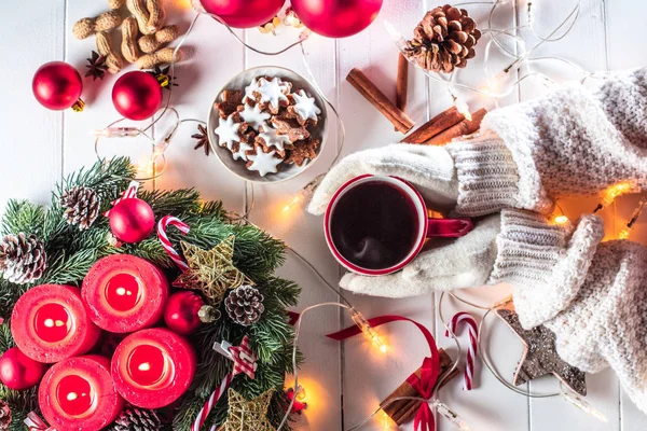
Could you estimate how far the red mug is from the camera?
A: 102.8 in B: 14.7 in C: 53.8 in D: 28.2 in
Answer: D
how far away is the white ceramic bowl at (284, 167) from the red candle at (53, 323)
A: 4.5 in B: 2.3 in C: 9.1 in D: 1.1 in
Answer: C
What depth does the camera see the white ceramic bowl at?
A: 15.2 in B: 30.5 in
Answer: B
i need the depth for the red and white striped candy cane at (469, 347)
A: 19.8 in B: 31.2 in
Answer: B
